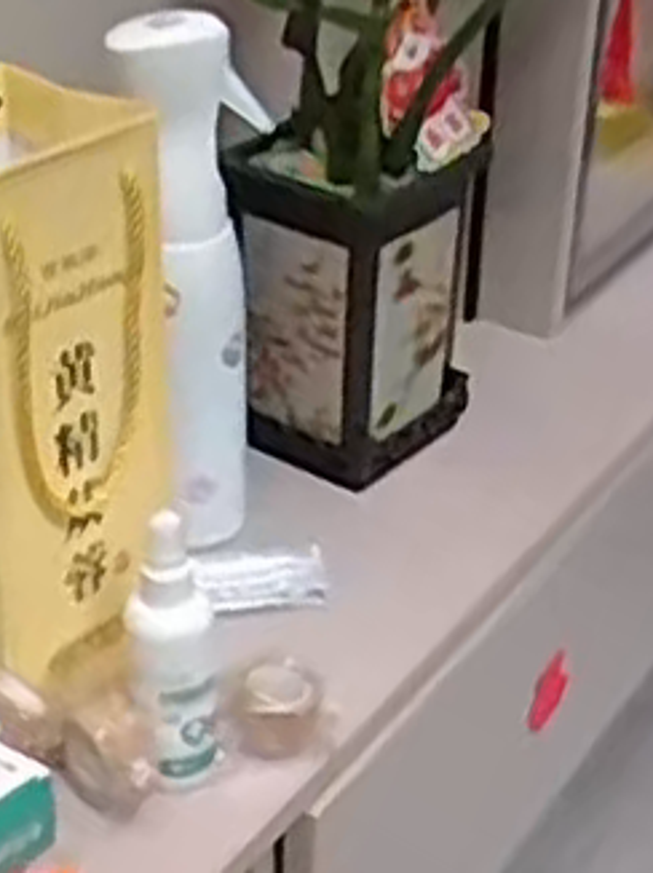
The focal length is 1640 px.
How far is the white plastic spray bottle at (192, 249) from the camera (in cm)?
82.7
